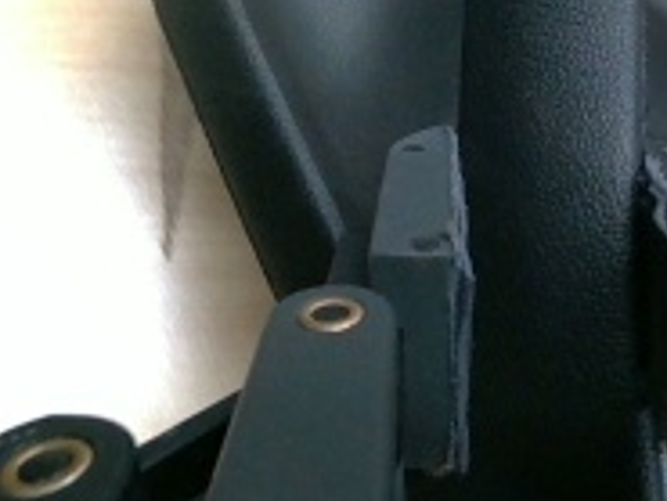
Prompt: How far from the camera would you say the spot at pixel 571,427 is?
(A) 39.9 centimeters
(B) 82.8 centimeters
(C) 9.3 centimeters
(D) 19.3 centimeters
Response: (C) 9.3 centimeters

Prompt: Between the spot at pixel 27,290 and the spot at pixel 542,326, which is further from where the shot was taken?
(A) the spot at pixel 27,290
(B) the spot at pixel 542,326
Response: (A) the spot at pixel 27,290

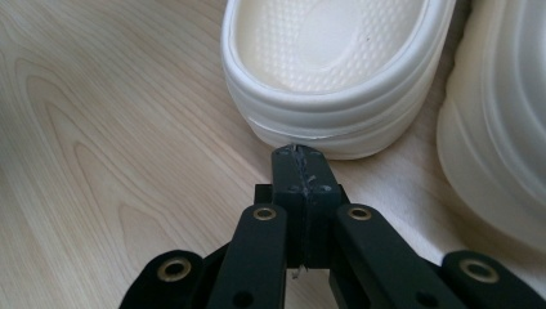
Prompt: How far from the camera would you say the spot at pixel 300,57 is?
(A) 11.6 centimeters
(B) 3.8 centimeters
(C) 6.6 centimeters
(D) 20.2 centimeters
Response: (A) 11.6 centimeters

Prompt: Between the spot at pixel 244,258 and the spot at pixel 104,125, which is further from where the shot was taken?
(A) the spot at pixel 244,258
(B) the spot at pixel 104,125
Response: (B) the spot at pixel 104,125

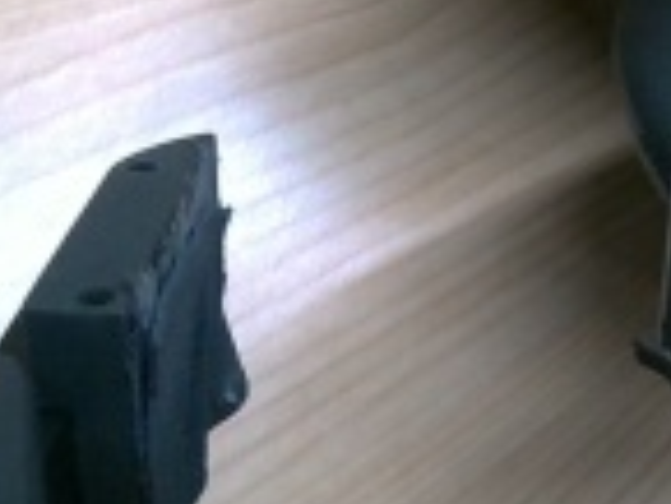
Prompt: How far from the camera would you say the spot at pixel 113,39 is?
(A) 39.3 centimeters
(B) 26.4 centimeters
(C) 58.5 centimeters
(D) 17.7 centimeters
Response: (D) 17.7 centimeters

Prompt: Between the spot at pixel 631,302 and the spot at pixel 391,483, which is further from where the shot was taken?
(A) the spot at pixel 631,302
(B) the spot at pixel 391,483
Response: (A) the spot at pixel 631,302

